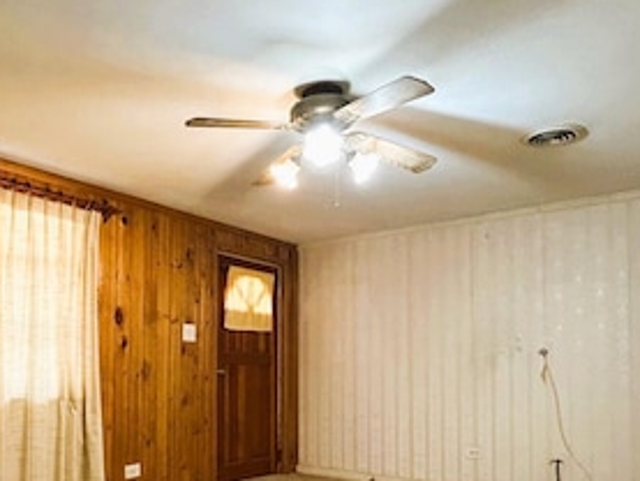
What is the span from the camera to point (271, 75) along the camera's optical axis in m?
2.73

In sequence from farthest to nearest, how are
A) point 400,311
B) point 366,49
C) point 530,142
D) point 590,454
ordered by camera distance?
point 400,311 > point 590,454 > point 530,142 > point 366,49

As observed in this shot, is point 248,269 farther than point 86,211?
Yes

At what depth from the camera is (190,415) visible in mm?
4553

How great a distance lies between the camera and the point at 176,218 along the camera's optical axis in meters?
4.77

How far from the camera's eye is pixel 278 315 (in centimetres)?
588

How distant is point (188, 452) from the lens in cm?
445

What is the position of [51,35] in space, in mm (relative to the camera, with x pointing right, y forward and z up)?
(-1080, 2327, 785)

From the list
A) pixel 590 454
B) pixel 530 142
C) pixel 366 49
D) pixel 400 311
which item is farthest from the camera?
pixel 400 311

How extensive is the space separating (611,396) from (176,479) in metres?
3.39

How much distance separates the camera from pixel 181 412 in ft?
14.6

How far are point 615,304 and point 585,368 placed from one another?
20.5 inches

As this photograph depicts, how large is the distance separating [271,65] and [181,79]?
1.38 ft

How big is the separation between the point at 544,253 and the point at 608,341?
0.83 m

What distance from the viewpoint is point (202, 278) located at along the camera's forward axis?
4.95m

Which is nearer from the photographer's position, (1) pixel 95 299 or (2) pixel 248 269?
(1) pixel 95 299

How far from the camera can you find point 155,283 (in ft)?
14.6

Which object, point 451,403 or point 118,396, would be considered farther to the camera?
point 451,403

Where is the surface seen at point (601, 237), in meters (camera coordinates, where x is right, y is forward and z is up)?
(2.06, 4.81, -0.06)

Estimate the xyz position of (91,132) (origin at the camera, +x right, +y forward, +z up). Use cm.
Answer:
(-131, 322, 58)

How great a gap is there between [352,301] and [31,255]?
3.21 m

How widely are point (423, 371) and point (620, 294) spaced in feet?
5.22

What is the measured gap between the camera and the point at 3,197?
340 cm
